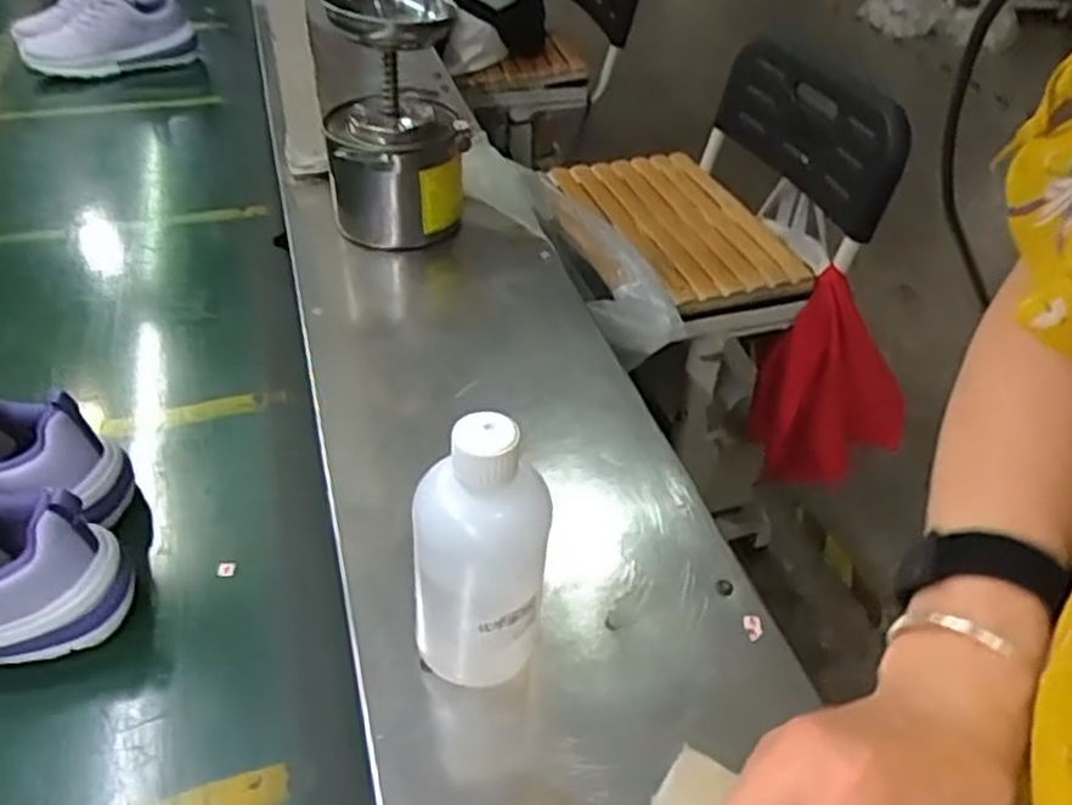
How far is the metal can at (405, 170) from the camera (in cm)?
90.3
